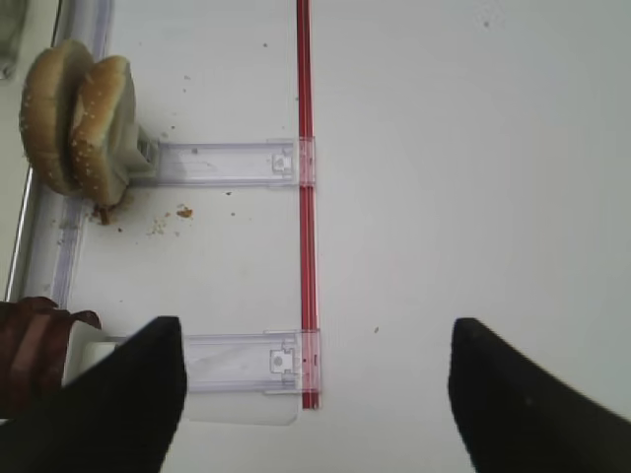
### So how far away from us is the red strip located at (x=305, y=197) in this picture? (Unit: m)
0.350 m from the camera.

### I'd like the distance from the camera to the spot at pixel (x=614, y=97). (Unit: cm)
Depth: 38.6 cm.

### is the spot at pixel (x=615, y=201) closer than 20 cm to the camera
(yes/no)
No

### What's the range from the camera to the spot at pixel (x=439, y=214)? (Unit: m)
Its depth is about 0.349 m.

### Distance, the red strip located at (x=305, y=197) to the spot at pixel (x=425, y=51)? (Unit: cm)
Around 16.3 cm, point to point.

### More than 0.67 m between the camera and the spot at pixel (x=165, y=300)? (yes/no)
No

